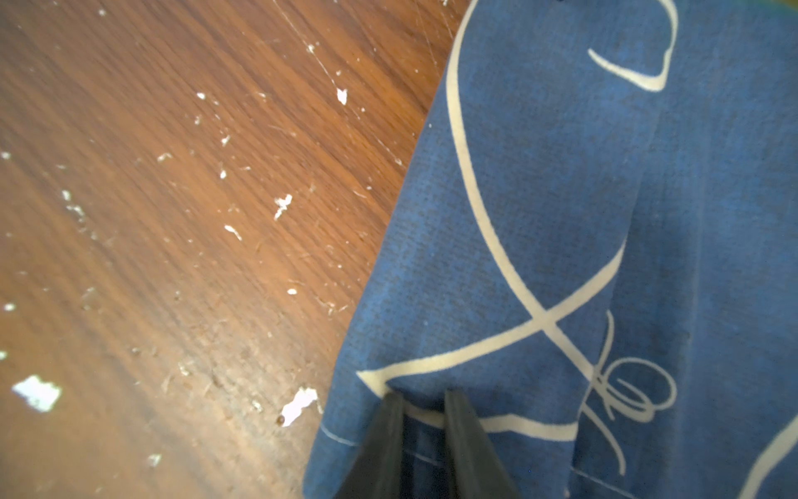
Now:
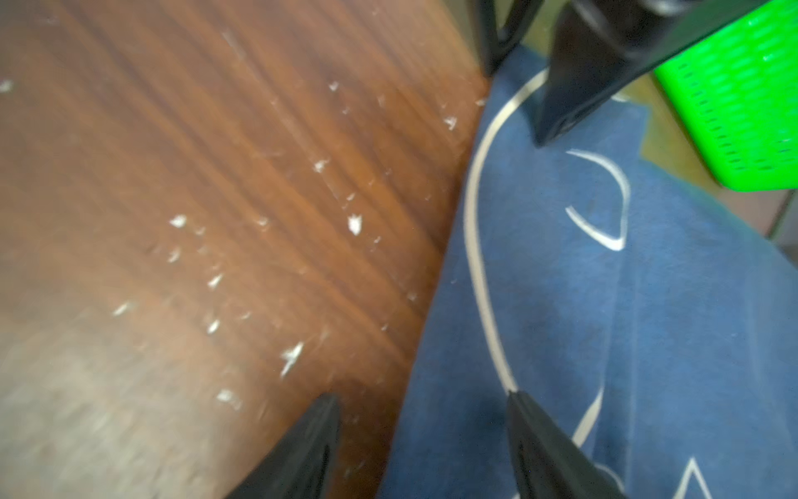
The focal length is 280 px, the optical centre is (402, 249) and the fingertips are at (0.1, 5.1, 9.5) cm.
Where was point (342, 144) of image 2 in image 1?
[332, 28]
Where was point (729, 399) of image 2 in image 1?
out of view
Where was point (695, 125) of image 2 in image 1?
out of view
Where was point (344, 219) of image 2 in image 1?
[333, 91]
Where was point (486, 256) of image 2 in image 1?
[467, 98]
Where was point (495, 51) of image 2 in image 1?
out of view
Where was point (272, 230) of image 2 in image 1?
[270, 101]
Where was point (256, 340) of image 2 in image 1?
[255, 187]
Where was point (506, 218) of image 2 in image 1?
[497, 63]
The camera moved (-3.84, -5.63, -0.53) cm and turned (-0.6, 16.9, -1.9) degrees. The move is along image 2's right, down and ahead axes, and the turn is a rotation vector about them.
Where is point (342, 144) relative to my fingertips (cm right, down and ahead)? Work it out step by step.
In image 1: (332, 28)
Lens distortion: small
With the camera's turn undone = (332, 28) rotated by (0.6, -16.9, 1.9) degrees = (242, -9)
Parallax in y = -9 - 144 = -153 px
Pixels from centre = -9 - 249 = -258 px
Depth = (focal length · move down - pixels from centre · move ahead) / parallax = (280 · (-5.63) - (-258) · (-0.53)) / (-153) = (-1576.4 - 136.74) / (-153) = -1713.14 / (-153) = 11.2 cm
Right of the camera ≈ -2.4 cm
Down from the camera ≈ -3.9 cm
Offset = (right, down, depth) - fingertips = (-2.4, -3.9, 11.2) - (0.1, 5.1, 9.5) = (-2.5, -9.0, 1.7) cm
Would the fingertips close on that exact spot? no
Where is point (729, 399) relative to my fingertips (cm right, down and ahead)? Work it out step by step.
In image 1: out of view, so can't triangulate
Estimated depth ≈ 16.4 cm
Right of the camera ≈ 19.2 cm
Down from the camera ≈ 8.2 cm
Offset = (right, down, depth) - fingertips = (19.2, 8.2, 16.4) - (0.1, 5.1, 9.5) = (19.1, 3.1, 6.9) cm
Would the fingertips close on that exact spot? no
